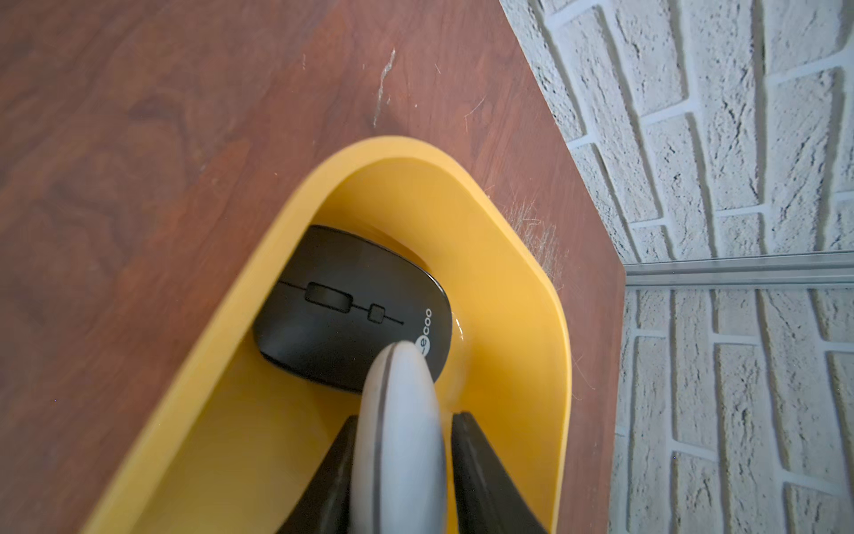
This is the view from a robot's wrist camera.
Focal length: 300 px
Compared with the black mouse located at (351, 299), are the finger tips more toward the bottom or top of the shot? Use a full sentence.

The finger tips are closer to the bottom edge than the black mouse located at (351, 299).

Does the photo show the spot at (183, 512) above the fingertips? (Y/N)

N.

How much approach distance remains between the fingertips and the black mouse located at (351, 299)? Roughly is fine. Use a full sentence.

Projected onto the approach axis, the distance from the fingertips to the black mouse located at (351, 299) comes to 3 cm.

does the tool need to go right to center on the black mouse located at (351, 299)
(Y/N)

N

